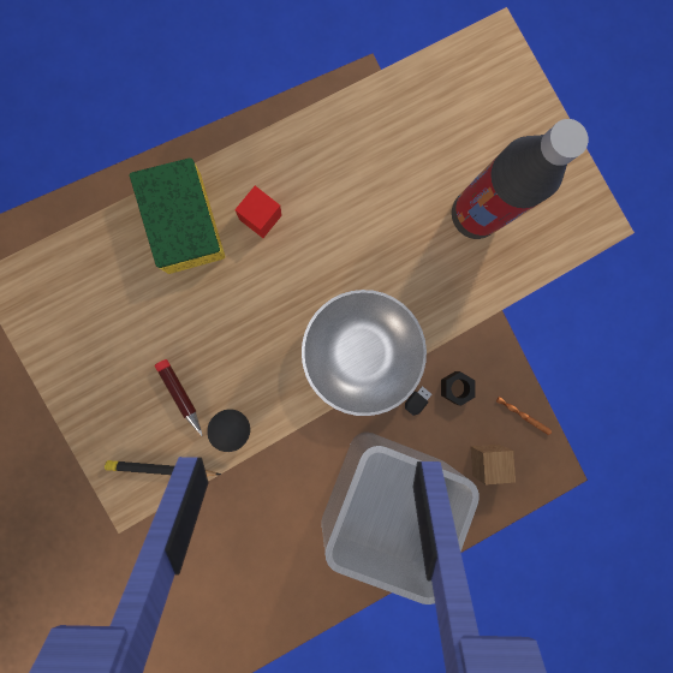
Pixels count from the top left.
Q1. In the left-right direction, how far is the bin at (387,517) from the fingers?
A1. right by 2.4 in

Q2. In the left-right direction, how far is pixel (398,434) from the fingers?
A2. right by 2.8 in

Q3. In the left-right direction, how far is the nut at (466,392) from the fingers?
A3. right by 5.8 in

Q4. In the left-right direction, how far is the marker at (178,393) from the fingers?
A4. left by 6.3 in

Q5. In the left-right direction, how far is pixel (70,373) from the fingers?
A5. left by 10.8 in

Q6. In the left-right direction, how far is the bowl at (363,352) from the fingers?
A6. right by 1.3 in

